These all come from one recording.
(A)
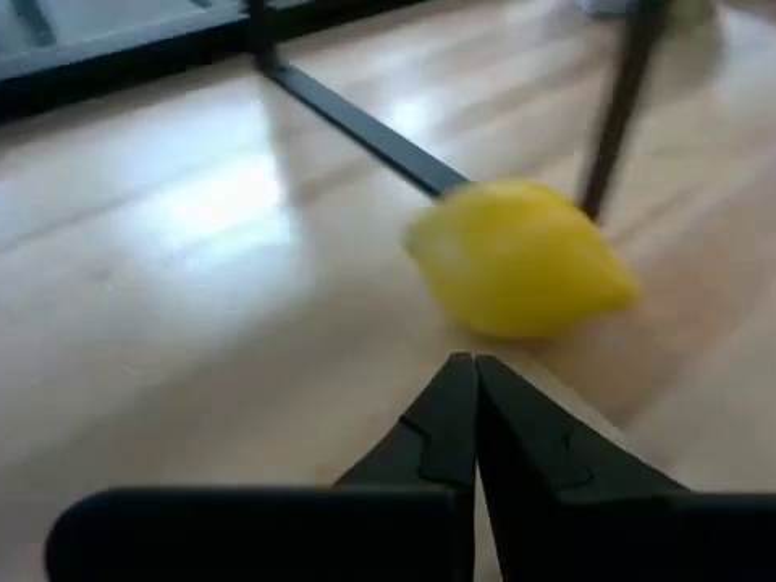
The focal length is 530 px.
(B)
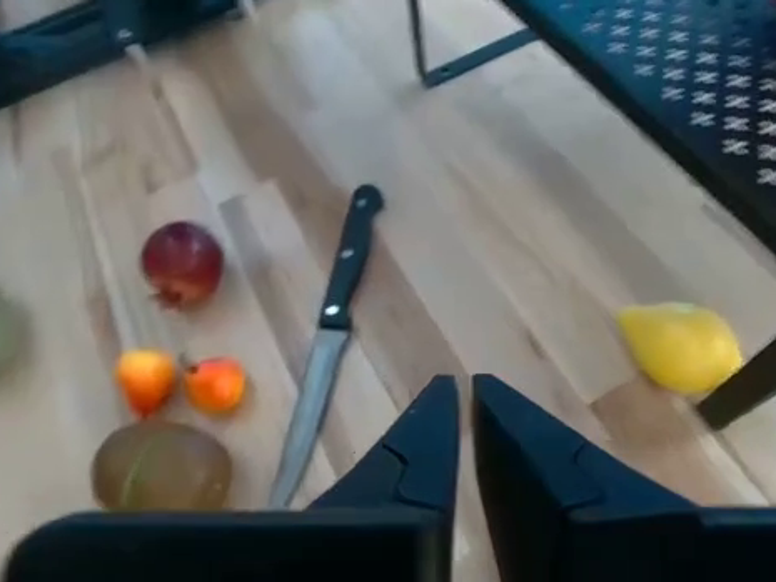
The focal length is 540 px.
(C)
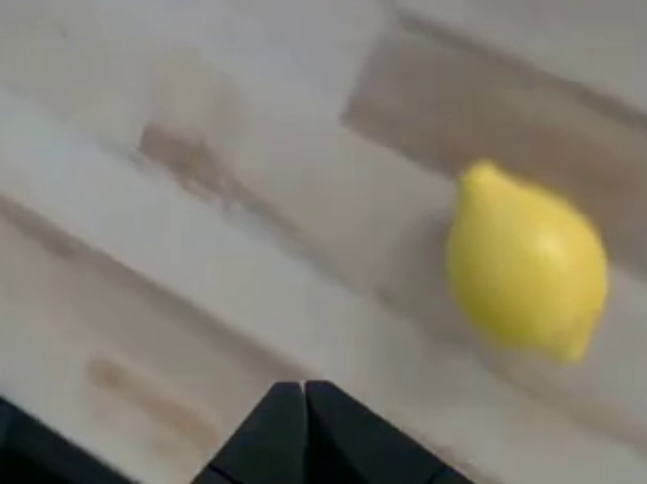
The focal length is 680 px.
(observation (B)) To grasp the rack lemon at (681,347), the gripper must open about 1.9 in.
